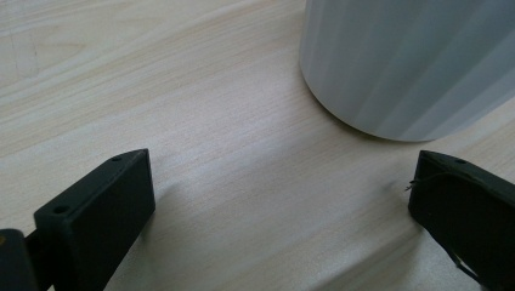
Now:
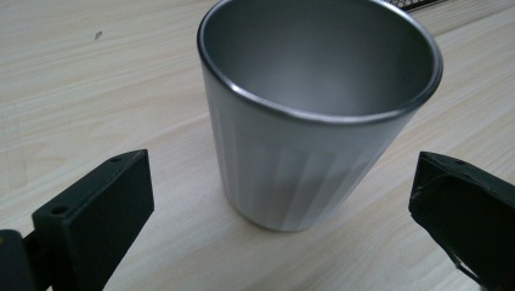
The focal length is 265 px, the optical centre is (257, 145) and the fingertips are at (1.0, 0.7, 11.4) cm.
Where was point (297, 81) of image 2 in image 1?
out of view
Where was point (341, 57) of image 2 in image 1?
out of view
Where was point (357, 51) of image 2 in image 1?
out of view
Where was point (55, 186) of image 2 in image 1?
[74, 76]
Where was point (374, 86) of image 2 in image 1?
out of view
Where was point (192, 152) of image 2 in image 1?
[252, 40]
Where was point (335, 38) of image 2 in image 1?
out of view
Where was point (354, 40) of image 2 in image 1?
out of view
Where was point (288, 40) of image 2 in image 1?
out of view
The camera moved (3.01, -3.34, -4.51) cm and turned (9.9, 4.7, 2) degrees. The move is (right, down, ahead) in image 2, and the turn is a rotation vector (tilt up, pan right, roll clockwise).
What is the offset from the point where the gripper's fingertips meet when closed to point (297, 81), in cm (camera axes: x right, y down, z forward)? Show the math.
In image 1: out of view, so can't triangulate
Estimated depth ~ 14.4 cm
Right of the camera = (x - centre x) * depth / focal length = (297 - 257) * 14.4 / 265 = 2.2 cm
Down from the camera = (y - centre y) * depth / focal length = (81 - 145) * 14.4 / 265 = -3.5 cm
Offset = (right, down, depth) - fingertips = (2.2, -3.5, 14.4) - (1.0, 0.7, 11.4) = (1.2, -4.2, 3.0) cm
Would closing now pinch that exact spot? no
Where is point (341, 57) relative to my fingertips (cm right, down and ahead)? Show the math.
In image 1: out of view, so can't triangulate
Estimated depth ~ 12.9 cm
Right of the camera = (x - centre x) * depth / focal length = (341 - 257) * 12.9 / 265 = 4.1 cm
Down from the camera = (y - centre y) * depth / focal length = (57 - 145) * 12.9 / 265 = -4.3 cm
Offset = (right, down, depth) - fingertips = (4.1, -4.3, 12.9) - (1.0, 0.7, 11.4) = (3.1, -5.0, 1.5) cm
Would closing now pinch that exact spot? no
